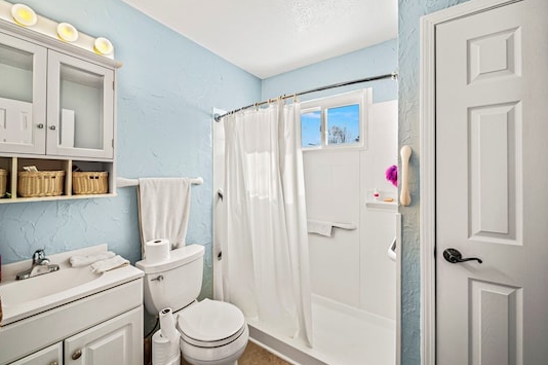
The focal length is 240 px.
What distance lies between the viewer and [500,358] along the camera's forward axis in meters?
1.02

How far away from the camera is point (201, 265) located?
174 cm

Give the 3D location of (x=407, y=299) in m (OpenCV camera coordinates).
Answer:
(0.68, 0.59, 1.23)

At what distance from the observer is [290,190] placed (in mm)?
1753

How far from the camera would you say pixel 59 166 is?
1222 millimetres

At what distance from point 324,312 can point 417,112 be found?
6.46 ft

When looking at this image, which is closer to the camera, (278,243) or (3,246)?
(3,246)

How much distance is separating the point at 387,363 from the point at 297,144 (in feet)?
5.41

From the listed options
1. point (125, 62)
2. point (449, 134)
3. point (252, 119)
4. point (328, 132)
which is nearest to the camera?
point (449, 134)

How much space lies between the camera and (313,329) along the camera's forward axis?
82.3 inches

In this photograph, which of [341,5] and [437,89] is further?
[341,5]

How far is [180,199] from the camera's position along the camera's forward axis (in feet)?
5.94

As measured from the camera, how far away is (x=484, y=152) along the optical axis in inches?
39.8

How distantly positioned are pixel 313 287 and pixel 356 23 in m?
2.39

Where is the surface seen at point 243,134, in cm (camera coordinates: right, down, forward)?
(-26, -42, 200)

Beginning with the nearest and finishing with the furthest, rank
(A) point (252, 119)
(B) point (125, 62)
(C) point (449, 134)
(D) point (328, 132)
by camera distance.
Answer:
(C) point (449, 134), (B) point (125, 62), (A) point (252, 119), (D) point (328, 132)

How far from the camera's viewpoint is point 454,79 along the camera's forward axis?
3.48ft

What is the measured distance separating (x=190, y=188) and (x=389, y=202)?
1.65m

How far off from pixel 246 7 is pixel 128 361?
86.7 inches

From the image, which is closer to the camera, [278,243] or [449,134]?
[449,134]

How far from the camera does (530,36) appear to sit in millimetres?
924

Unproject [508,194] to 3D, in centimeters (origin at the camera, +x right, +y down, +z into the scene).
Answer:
(95, 5, 98)

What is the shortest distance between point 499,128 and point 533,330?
81cm
